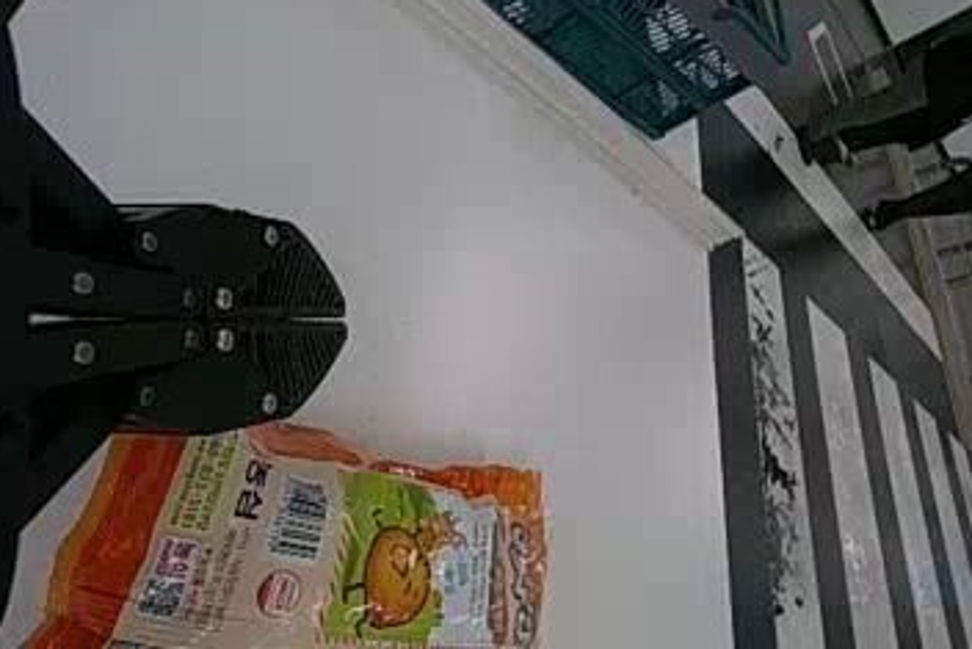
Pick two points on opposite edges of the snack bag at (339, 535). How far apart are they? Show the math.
Real span ≈ 21.5 cm
Edge pixels: (70, 535), (545, 535)
Span in pixels = 545 - 70 = 475 px
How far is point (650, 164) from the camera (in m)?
0.593
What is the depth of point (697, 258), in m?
0.680
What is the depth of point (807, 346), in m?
3.070
